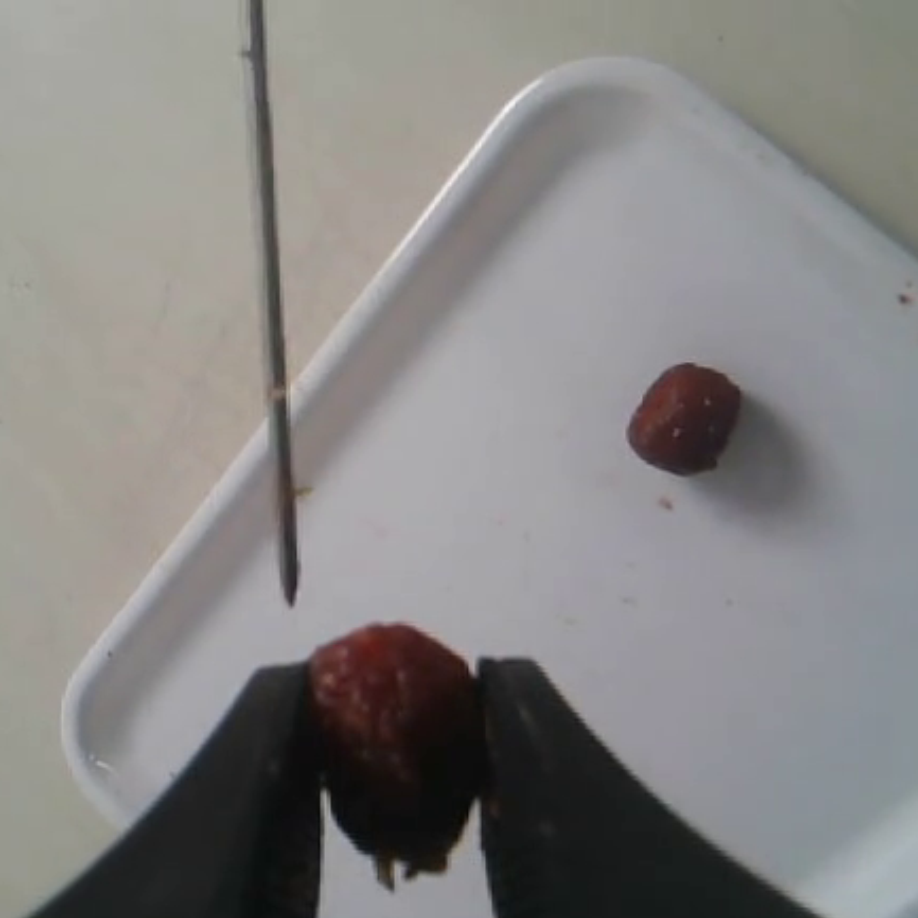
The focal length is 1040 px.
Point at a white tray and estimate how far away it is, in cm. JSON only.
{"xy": [810, 634], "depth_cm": 24.5}
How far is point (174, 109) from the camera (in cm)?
28.7
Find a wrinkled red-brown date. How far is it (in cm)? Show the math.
Location: (395, 698)
Edge pixels: (383, 626), (422, 871)
Span in pixels = sqrt((422 - 383)^2 + (871 - 626)^2) = 248 px
Physical span ≈ 2.5 cm
Distance from the camera = focal length * physical span / span in pixels = 1040 * 2.5 / 248 = 10.5 cm
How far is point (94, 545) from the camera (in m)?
0.319
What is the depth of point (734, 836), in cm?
25.8
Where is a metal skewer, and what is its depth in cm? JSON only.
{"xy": [278, 359], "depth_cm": 28.6}
